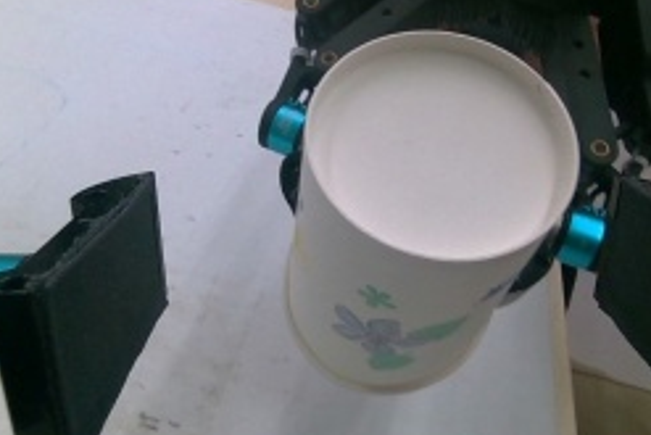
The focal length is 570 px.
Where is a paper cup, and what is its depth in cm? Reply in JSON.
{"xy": [430, 201], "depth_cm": 10.9}
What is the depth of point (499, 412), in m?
0.249
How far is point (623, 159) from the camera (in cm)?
17.4
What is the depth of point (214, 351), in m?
0.246
